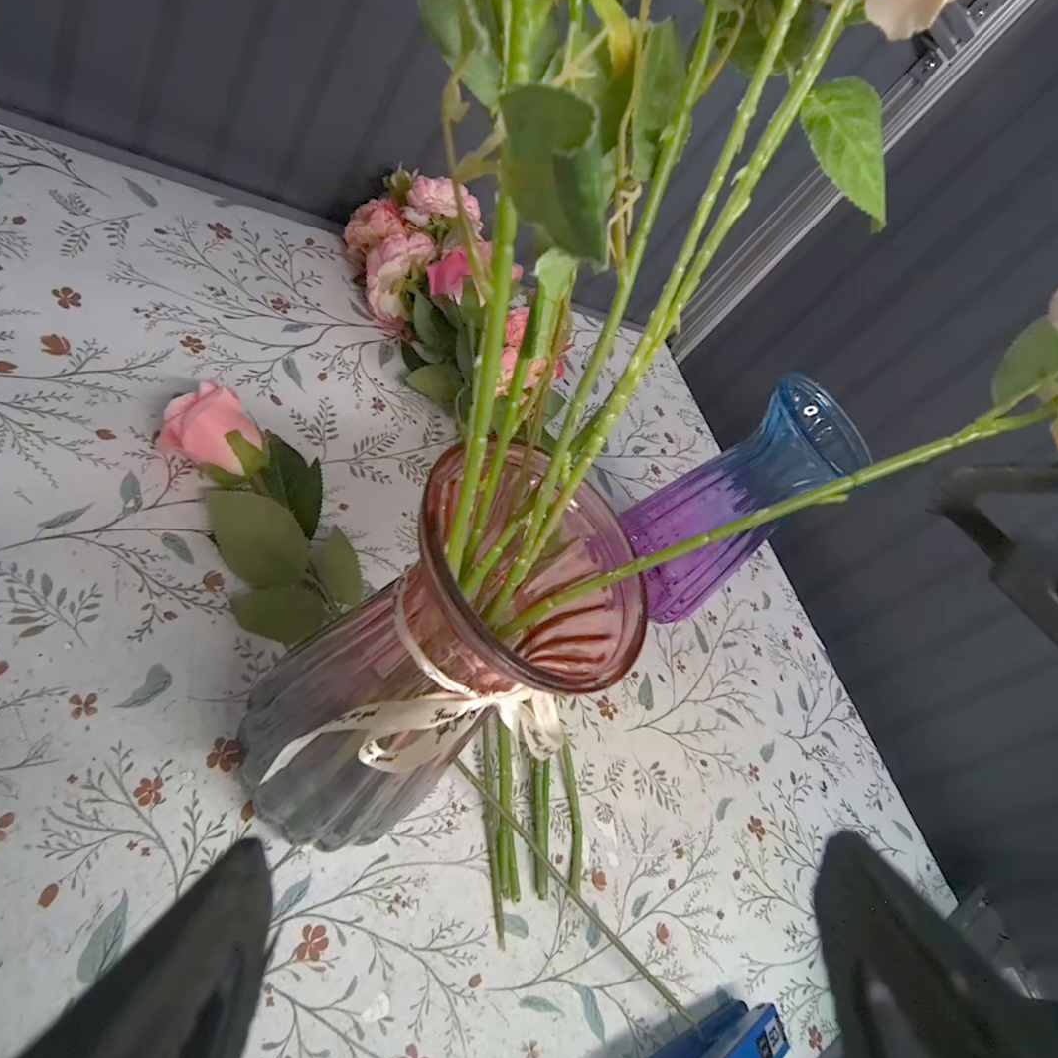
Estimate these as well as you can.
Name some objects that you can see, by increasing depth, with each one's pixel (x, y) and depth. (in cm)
pink glass vase: [325, 797], 29.9 cm
pink rose: [197, 425], 38.8 cm
blue purple glass vase: [805, 440], 46.3 cm
pink rose: [447, 277], 55.8 cm
pink rose: [392, 262], 56.4 cm
pink flower bouquet: [417, 250], 57.4 cm
pink rose: [429, 199], 59.5 cm
pink rose: [377, 221], 59.5 cm

